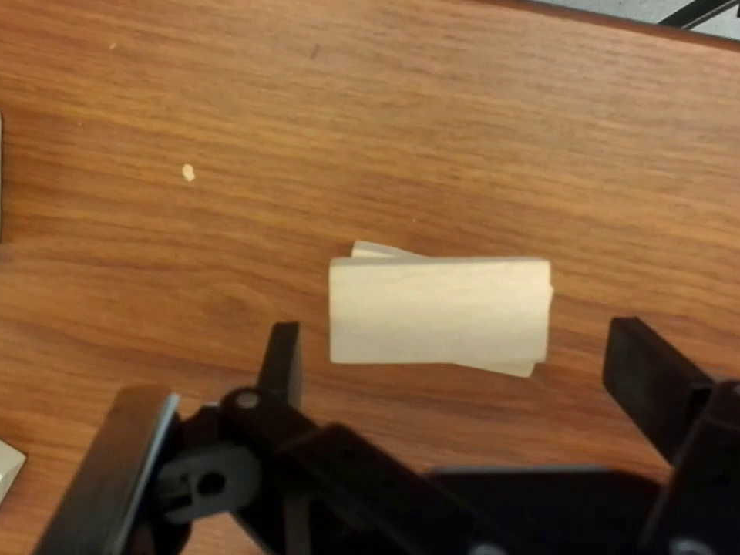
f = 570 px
**Question:** Locate the worktop and estimate the distance from the camera (centimetres). (Use "null" if it's out of view.)
**Answer:** x=136, y=116, 19.9 cm

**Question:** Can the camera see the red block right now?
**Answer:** No.

**Question:** I'd like the distance from the camera to pixel x=302, y=30. (Unit: centimetres) Tell me briefly.
**Answer:** It's about 19.2 cm away.

**Question:** Locate a rectangular block and estimate the distance from the camera (centimetres). (Use "null" if it's out of view.)
**Answer:** x=440, y=309, 17.6 cm

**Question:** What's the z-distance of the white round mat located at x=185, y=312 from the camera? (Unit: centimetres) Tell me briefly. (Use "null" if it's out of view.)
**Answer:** null

